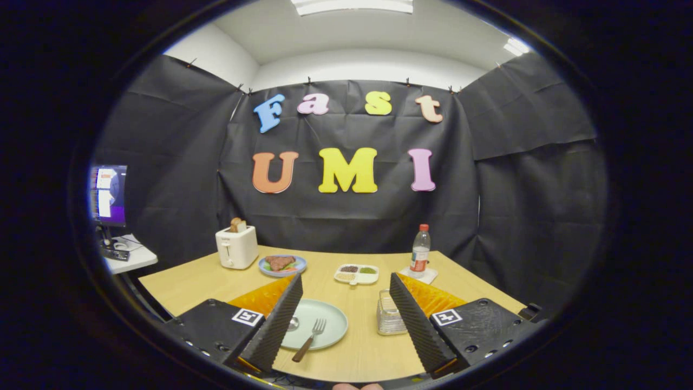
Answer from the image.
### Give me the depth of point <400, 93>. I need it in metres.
Depth: 1.072 m.

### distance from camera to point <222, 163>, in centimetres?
It's 94.3 cm away.

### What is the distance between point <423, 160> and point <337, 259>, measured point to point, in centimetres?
approx 82.7 cm

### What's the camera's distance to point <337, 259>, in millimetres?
Close to 734 mm.

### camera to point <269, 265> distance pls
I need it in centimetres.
56.0 cm.

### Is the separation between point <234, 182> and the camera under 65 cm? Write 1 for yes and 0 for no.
0

